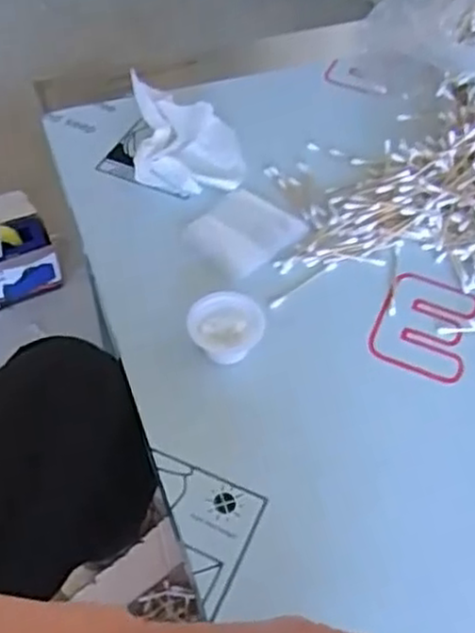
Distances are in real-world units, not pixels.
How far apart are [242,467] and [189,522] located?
80 mm

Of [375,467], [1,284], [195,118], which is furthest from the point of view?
[1,284]

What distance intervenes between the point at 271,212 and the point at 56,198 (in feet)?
2.69

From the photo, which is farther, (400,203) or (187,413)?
(400,203)

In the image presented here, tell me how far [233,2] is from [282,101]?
116.0 centimetres

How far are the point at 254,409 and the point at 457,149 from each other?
0.930 ft

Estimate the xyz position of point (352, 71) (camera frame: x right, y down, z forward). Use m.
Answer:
(0.120, -0.258, 0.752)

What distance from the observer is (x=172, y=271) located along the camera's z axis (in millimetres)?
568

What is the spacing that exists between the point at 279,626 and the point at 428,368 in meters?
0.28

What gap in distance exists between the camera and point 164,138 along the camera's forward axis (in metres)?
0.63

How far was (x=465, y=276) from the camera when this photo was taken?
577 millimetres

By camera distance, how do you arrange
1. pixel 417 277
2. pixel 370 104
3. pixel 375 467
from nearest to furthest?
1. pixel 375 467
2. pixel 417 277
3. pixel 370 104

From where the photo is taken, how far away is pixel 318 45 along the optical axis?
810 mm

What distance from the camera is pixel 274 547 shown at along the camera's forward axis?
490mm

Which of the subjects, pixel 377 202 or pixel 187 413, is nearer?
pixel 187 413

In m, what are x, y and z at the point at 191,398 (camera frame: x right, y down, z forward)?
(-0.035, 0.062, 0.544)

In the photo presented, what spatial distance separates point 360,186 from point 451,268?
11.1 cm

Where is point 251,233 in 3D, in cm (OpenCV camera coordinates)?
(1.1, -6.9, 58.9)

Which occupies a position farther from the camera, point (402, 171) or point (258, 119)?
point (258, 119)

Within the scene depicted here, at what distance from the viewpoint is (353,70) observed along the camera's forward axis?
0.75 meters

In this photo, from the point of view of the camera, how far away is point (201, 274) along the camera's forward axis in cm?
56.3

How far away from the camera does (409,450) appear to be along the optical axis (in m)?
0.50

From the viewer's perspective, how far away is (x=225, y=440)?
530mm
